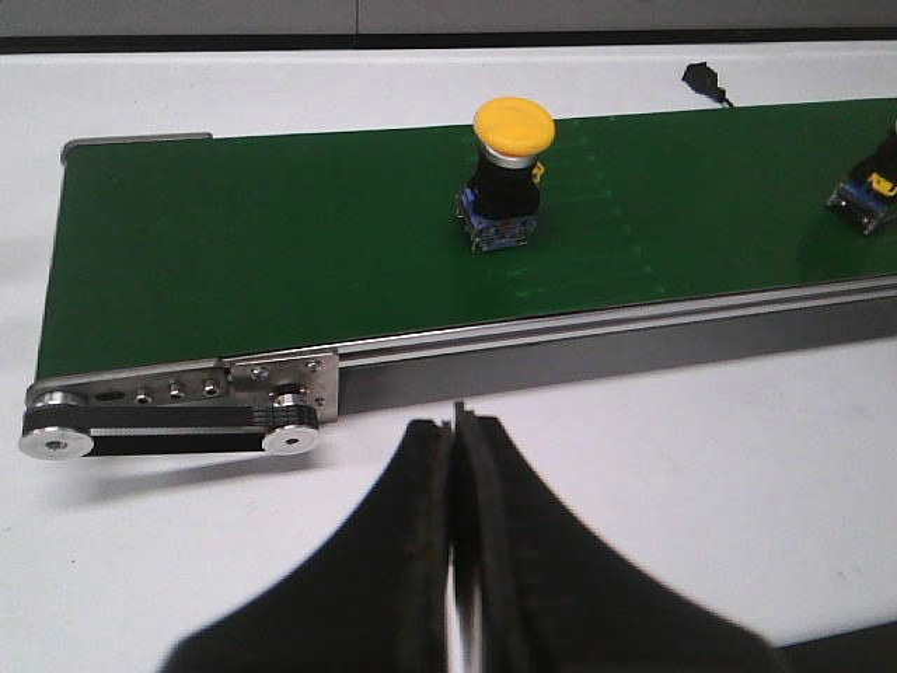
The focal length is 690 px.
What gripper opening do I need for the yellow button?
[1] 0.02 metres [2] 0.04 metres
[2] 0.04 metres
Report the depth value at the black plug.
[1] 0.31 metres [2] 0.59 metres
[2] 0.59 metres
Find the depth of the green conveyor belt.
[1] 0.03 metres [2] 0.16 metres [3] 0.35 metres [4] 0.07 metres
[3] 0.35 metres
